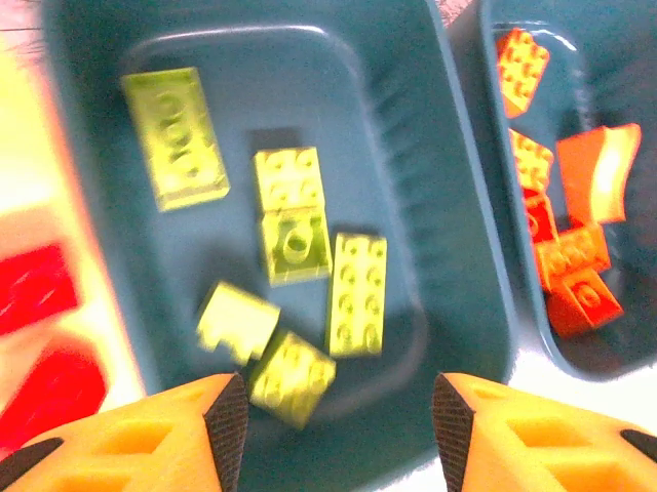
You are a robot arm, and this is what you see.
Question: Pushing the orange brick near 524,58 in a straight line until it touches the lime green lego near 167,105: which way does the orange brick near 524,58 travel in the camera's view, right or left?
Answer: Left.

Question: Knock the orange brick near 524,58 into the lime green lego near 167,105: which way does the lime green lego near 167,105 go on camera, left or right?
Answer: Left.

